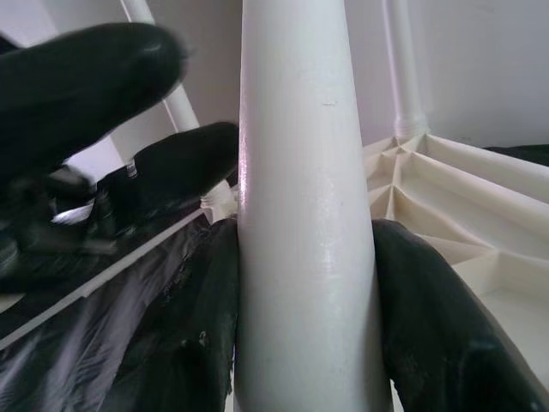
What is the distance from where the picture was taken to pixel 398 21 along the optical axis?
0.496m

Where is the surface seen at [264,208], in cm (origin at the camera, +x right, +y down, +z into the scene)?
(-0.2, 0.2, 7.7)

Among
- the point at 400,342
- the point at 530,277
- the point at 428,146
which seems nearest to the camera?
the point at 400,342

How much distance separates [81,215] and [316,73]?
0.097 m

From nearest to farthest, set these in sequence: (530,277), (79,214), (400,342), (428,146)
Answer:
(400,342) < (79,214) < (530,277) < (428,146)

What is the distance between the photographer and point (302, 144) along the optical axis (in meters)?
0.077

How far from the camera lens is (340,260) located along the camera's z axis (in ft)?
0.233

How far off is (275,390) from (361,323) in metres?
0.021

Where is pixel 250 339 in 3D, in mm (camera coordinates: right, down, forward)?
(-5, 29, 73)

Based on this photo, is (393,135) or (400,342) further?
(393,135)

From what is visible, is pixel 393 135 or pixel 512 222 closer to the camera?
pixel 512 222

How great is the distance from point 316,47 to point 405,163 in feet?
1.393

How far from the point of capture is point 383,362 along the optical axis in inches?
2.73

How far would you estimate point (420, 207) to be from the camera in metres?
0.360

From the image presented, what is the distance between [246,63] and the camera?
0.087 m

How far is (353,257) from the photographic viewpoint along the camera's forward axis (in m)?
0.072

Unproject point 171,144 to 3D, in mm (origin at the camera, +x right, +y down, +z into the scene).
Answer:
(-44, -24, 149)

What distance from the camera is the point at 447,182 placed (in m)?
0.397

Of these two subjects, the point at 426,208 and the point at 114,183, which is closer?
the point at 114,183

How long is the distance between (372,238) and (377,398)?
1.27 inches

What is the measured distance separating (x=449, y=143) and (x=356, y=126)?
0.427m

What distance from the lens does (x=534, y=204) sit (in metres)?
0.300

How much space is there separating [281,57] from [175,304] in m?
0.059
